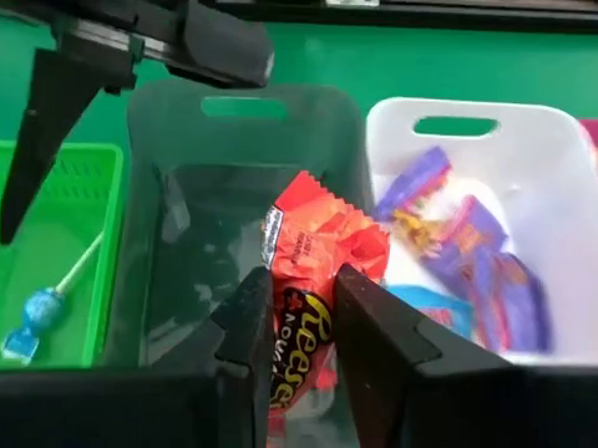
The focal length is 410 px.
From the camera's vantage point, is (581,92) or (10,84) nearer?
(10,84)

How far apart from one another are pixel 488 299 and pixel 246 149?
19.0cm

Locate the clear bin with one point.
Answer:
(234,125)

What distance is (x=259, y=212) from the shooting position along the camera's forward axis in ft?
0.982

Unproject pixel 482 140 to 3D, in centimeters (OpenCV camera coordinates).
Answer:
(12.5, -5.8, 29.1)

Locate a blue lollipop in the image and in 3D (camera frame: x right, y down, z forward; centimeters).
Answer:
(36, 310), at (-15.8, 5.2, 22.8)

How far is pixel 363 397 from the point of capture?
83 millimetres

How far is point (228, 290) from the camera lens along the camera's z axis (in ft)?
0.891

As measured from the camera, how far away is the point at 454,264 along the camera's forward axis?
0.285 metres

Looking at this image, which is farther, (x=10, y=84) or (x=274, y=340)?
(x=10, y=84)

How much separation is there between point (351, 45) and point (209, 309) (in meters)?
0.277

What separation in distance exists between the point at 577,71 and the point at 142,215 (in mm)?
422

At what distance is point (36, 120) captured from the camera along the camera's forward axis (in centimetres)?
12.3

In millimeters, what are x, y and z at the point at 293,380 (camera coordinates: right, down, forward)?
(-2, 40, 104)

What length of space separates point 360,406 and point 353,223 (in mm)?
47

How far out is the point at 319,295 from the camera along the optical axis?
0.098 m

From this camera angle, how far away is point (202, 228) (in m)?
0.287

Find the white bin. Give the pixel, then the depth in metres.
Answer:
[560,148], 0.278 metres

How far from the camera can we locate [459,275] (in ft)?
0.929

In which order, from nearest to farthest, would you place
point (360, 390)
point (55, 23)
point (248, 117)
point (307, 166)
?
point (360, 390) < point (55, 23) < point (248, 117) < point (307, 166)
